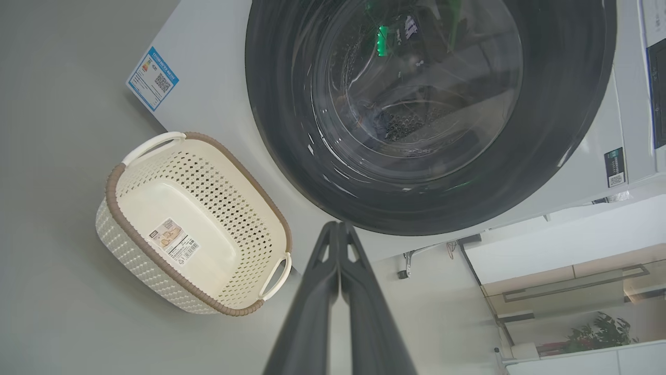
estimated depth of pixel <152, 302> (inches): 16
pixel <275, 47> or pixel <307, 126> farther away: pixel <307, 126>
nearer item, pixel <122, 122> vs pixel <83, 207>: pixel <83, 207>
